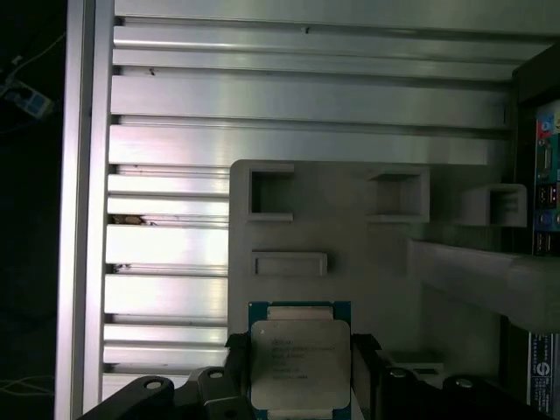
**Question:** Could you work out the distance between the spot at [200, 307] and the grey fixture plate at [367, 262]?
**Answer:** I'd say 13.7cm.

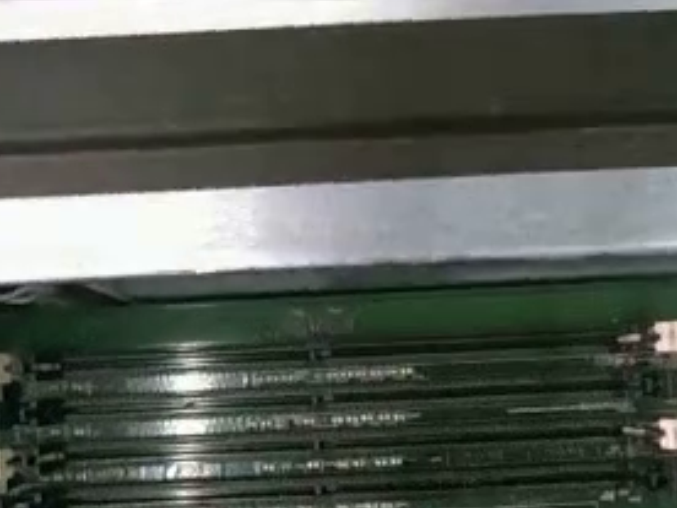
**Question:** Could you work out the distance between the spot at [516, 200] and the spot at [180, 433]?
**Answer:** I'd say 16.7cm.

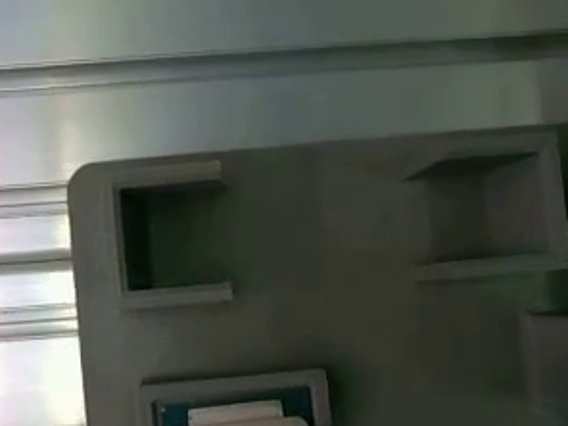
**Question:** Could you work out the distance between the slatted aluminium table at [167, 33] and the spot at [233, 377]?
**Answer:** I'd say 11.4cm.

